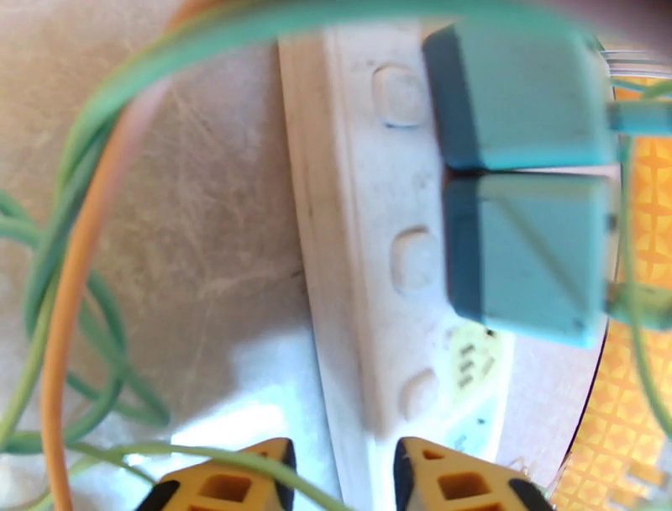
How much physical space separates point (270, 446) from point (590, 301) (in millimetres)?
83

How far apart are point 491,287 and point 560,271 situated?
0.021m

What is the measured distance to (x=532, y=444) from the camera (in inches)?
11.63

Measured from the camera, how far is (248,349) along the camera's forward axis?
0.337 ft

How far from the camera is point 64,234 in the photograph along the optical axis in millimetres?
64

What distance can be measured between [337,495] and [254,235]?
12.2cm

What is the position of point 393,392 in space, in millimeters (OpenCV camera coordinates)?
(15, 34, 95)

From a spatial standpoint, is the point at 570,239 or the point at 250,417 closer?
the point at 570,239

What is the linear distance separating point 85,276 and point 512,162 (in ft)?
0.341

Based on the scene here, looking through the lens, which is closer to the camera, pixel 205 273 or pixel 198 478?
pixel 198 478

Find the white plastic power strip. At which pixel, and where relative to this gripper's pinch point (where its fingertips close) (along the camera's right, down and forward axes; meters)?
[352, 276], offset (0.001, -0.047, -0.008)

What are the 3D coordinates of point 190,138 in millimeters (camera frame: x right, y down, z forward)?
(-39, -34, 82)

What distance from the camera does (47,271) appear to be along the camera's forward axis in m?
0.062

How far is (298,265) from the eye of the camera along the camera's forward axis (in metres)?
0.107

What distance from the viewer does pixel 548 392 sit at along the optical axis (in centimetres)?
27.9

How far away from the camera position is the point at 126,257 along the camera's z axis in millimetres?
78

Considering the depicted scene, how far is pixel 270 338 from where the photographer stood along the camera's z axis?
0.106m

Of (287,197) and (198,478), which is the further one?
(287,197)
